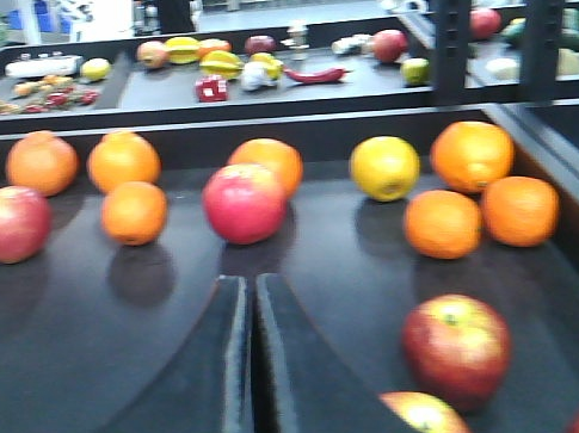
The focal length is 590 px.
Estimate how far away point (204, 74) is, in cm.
146.8
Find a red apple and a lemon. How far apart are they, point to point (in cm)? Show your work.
Red apple: pixel (5, 221), depth ≈ 66.4 cm
Lemon: pixel (385, 164), depth ≈ 71.8 cm
Offset in the image plane ≈ 44.1 cm
Depth offset = 71.8 − 66.4 = 5.4 cm
Distance = √(offset in the image plane² + depth offset²) = √(44.1² + 5.4²) = 44.4 cm
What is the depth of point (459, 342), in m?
0.415
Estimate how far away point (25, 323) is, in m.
0.592
